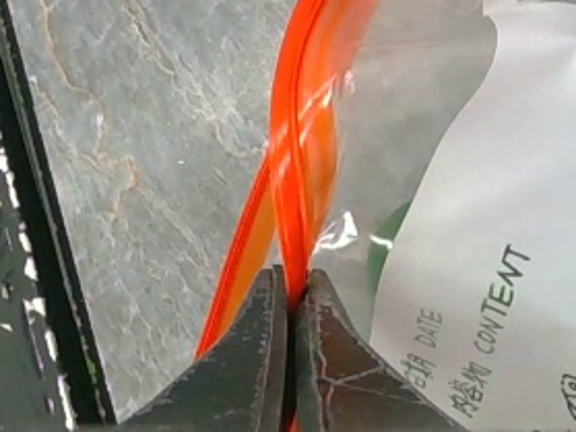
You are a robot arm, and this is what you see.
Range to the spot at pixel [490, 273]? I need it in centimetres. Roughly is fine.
13 cm.

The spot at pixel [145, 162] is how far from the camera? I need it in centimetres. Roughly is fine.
Close to 33 cm.

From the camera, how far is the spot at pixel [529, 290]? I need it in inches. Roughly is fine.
Roughly 5 in from the viewpoint.

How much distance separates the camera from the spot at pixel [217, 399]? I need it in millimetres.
The camera is 87 mm from the spot at pixel [217, 399].

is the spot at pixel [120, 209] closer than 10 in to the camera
no

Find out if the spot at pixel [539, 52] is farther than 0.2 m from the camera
no

